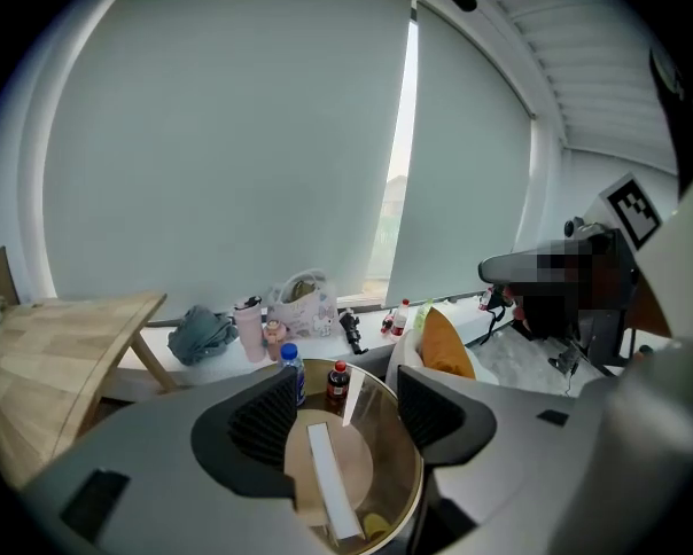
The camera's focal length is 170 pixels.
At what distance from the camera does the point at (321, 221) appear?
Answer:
approx. 0.699 m
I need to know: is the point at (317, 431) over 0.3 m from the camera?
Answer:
no
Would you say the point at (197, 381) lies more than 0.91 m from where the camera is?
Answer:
no
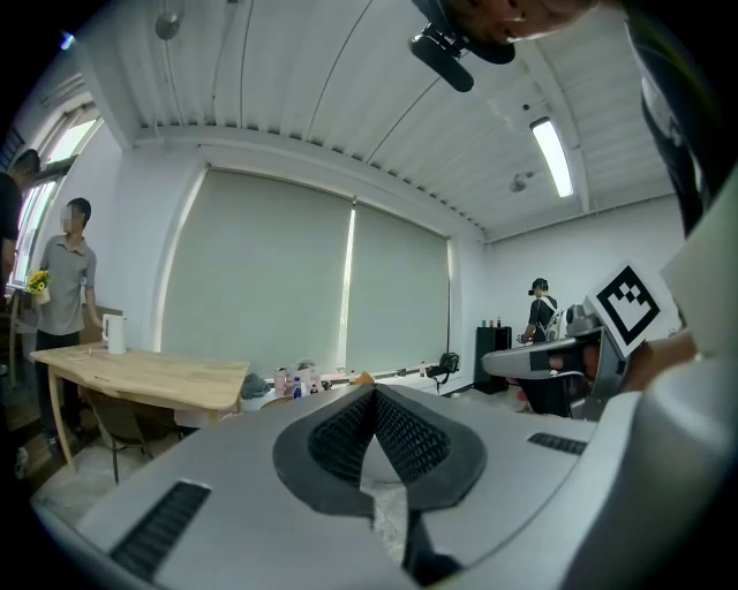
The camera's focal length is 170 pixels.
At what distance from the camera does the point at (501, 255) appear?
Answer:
approx. 2.730 m
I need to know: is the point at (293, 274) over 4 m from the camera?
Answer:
no
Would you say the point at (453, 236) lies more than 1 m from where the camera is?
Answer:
yes
